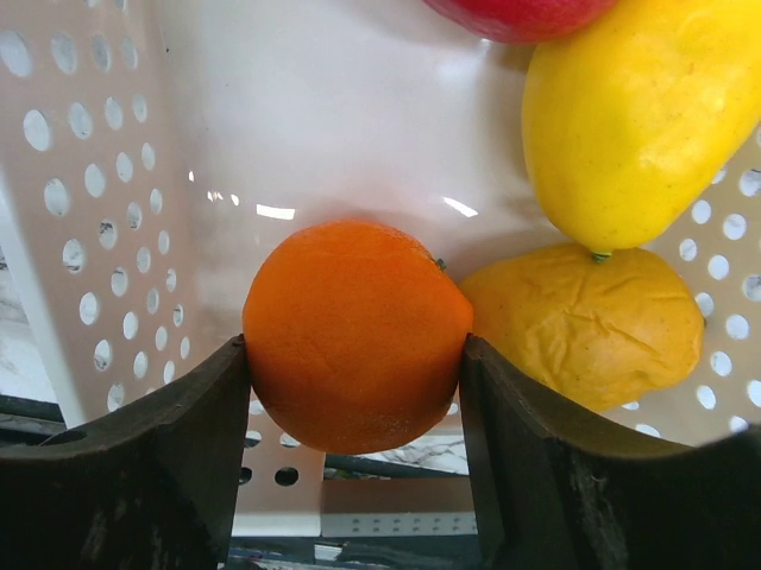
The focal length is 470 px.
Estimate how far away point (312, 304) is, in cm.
12.2
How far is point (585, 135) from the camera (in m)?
0.131
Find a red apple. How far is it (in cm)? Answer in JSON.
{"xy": [501, 20], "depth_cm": 10.9}
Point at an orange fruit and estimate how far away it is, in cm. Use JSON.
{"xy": [358, 325], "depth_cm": 12.1}
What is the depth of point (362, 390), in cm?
12.1
